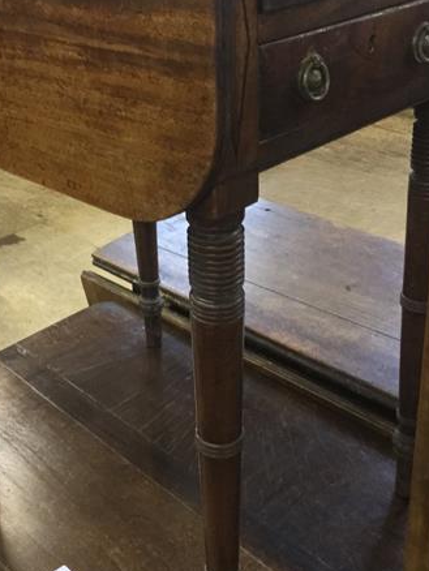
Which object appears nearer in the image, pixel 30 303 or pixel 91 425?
pixel 91 425

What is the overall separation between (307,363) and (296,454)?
0.18m

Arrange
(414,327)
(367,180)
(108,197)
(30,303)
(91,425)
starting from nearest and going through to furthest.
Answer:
(108,197) → (414,327) → (91,425) → (30,303) → (367,180)

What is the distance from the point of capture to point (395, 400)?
1171 millimetres

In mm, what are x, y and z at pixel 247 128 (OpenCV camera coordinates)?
(23, -112, 621)

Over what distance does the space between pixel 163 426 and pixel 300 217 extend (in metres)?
0.78

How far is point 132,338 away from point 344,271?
418mm

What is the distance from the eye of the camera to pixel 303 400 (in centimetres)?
124

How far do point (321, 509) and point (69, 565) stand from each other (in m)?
0.29

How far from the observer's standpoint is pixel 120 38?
2.03 ft

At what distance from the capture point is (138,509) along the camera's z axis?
3.43 feet

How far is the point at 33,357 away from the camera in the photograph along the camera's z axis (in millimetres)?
1352

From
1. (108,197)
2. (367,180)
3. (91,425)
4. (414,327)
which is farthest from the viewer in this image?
(367,180)

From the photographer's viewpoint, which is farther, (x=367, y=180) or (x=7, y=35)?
(x=367, y=180)

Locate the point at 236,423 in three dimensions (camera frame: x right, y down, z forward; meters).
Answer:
(0.02, 0.11, 0.74)

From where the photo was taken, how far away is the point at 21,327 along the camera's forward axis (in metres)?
2.35

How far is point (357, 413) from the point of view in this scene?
1.19 metres

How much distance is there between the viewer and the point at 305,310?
1.43 metres

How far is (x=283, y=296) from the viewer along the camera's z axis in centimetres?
148

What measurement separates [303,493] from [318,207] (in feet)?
6.61

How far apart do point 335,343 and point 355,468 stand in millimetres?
254

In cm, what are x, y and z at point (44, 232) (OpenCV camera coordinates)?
(-57, -18, 292)
